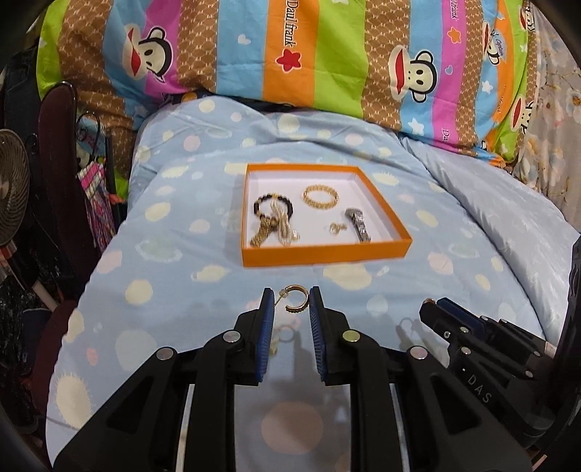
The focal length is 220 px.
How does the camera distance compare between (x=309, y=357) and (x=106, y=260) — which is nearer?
(x=309, y=357)

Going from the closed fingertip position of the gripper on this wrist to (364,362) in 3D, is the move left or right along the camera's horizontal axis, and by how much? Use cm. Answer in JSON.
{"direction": "right", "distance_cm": 2.4}

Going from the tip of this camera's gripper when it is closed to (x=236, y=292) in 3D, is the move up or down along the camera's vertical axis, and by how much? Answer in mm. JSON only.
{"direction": "down", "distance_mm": 22}

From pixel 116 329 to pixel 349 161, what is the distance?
52.2 cm

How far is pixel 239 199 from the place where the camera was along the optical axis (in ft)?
1.091

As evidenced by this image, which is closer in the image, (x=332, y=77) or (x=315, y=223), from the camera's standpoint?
(x=315, y=223)

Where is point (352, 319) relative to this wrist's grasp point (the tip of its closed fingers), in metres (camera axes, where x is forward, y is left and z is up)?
(0.069, -0.060, -0.046)

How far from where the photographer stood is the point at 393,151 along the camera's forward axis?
50.6cm

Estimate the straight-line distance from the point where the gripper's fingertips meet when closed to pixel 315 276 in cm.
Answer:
10.9

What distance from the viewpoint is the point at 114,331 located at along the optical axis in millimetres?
158

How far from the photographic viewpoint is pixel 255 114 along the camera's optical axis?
0.521m

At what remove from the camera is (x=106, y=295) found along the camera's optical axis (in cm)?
18.5

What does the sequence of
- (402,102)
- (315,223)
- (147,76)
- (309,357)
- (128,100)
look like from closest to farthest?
1. (309,357)
2. (315,223)
3. (147,76)
4. (128,100)
5. (402,102)

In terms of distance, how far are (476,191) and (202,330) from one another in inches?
24.04

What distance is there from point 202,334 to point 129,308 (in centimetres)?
9.1

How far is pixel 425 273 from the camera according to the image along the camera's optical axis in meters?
0.247

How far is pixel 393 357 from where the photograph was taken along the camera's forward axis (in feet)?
0.219

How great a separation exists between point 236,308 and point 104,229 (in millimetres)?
436

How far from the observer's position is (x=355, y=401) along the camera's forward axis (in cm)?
4.9

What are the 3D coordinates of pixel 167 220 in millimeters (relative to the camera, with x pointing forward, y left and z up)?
(287, 178, 22)

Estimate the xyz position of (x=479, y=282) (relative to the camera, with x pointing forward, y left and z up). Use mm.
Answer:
(235, -277, -69)

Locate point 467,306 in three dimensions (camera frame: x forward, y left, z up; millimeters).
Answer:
(205, -222, -89)

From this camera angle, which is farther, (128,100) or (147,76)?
(128,100)

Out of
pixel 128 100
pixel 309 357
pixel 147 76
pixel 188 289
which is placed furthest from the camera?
pixel 128 100

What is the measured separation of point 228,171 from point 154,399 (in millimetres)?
401

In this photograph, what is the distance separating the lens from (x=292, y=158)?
0.461 meters

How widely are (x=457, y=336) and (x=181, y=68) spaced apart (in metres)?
0.712
